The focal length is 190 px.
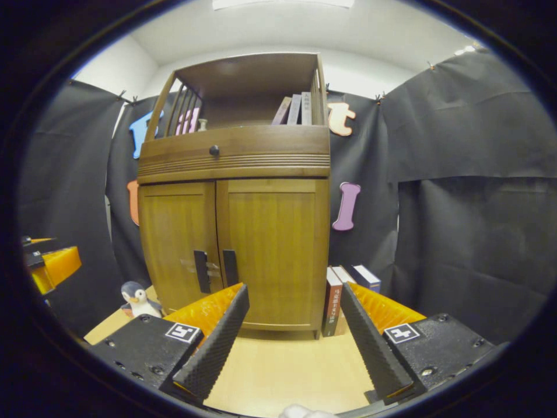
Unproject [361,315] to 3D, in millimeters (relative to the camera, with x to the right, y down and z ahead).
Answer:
(51, 76, 90)

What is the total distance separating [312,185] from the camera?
1.402ft

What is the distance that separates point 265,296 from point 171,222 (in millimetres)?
353

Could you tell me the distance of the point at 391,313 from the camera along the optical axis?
0.274 feet

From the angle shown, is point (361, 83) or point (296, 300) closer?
point (296, 300)

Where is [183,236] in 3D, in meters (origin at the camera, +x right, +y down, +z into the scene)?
(-0.265, 0.083, 0.464)

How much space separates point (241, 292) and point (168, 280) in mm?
502

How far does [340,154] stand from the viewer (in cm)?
99.9

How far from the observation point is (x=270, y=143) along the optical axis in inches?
16.99

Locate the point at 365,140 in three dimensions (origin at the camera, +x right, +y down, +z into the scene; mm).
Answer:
(537, -496, 1006)

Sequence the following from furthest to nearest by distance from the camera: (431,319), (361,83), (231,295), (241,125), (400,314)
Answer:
1. (361,83)
2. (241,125)
3. (231,295)
4. (400,314)
5. (431,319)

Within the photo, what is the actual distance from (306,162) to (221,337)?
420 mm

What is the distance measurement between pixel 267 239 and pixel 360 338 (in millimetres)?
374

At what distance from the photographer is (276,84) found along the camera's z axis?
0.697m

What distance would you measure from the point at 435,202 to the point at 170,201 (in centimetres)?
103.1

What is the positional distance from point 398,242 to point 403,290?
1.161 ft

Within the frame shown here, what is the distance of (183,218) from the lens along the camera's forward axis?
1.506 feet

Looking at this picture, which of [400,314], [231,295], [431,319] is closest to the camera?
[431,319]

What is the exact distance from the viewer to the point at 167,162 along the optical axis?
0.441m

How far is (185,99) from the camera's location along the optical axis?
0.621 metres

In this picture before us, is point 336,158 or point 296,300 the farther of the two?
point 336,158

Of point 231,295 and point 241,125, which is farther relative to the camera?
point 241,125

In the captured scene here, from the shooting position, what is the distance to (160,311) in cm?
51.6
